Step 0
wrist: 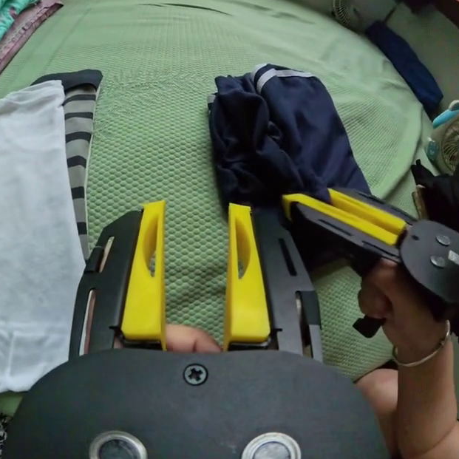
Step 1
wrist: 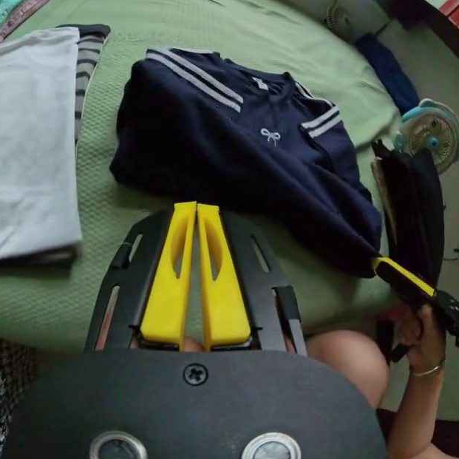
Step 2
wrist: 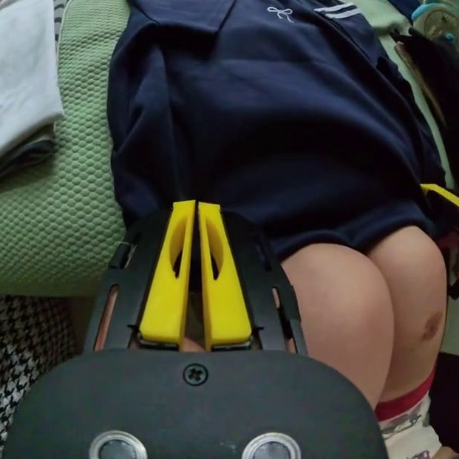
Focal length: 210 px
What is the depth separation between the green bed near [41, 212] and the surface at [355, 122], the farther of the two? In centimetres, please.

Just about 7 cm.

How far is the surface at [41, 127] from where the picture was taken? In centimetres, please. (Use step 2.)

12 cm from the camera.

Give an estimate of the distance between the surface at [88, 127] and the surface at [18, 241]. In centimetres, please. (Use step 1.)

I'd say 18 cm.

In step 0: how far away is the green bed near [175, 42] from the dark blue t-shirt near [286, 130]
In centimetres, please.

About 33 cm apart.

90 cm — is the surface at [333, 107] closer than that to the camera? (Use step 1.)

yes

